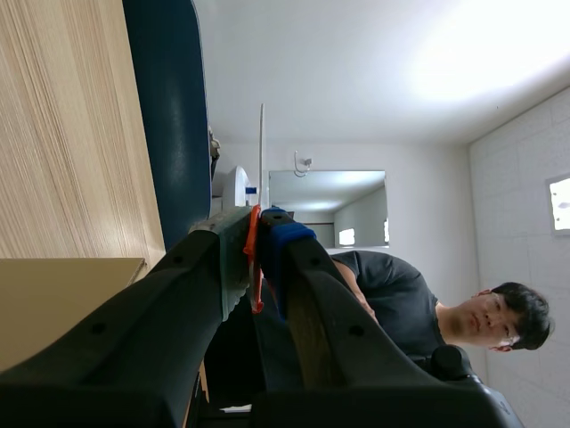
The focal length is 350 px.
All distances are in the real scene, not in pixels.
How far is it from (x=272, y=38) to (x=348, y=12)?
33.8 cm

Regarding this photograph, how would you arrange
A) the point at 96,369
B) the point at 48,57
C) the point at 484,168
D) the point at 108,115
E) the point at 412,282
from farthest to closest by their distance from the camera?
the point at 484,168, the point at 412,282, the point at 108,115, the point at 48,57, the point at 96,369

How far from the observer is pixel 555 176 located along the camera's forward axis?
6.238 feet

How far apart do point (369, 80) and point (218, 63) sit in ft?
2.522

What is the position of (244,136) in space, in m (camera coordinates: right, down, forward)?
(-0.343, -0.558, 2.599)

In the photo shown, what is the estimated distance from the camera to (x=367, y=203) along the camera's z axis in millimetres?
2983

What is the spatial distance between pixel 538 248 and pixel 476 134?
92.4 centimetres

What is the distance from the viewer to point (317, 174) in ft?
8.971

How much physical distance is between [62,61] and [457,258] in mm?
2799

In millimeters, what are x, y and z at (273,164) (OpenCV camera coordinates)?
(-130, -369, 2727)

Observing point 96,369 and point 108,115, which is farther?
point 108,115

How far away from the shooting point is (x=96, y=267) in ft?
0.665

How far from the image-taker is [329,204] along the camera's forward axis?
10.339ft

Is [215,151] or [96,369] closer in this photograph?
[96,369]

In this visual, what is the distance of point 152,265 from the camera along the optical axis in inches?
20.61

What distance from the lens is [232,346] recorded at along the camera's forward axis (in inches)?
41.44

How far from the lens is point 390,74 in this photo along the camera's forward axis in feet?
5.732
